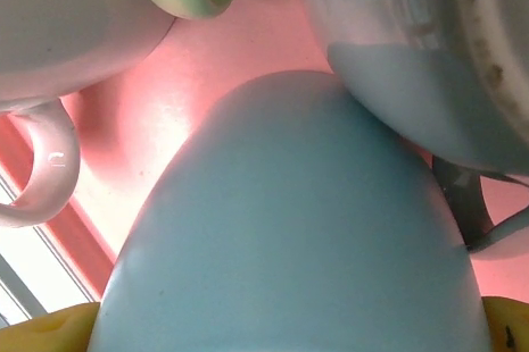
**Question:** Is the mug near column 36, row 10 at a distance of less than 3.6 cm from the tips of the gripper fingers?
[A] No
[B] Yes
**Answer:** [A]

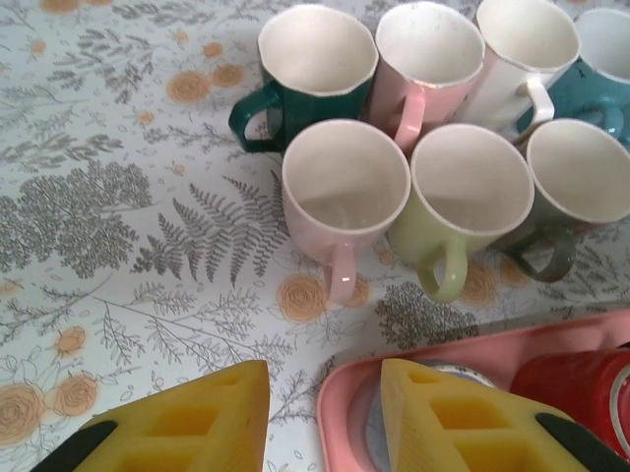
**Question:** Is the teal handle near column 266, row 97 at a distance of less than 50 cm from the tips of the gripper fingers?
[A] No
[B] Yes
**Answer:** [B]

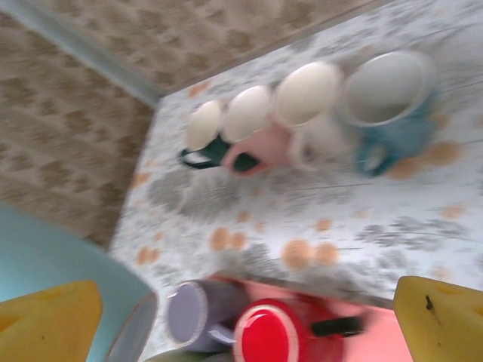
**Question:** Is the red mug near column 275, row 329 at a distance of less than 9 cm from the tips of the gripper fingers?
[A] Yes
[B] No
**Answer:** [B]

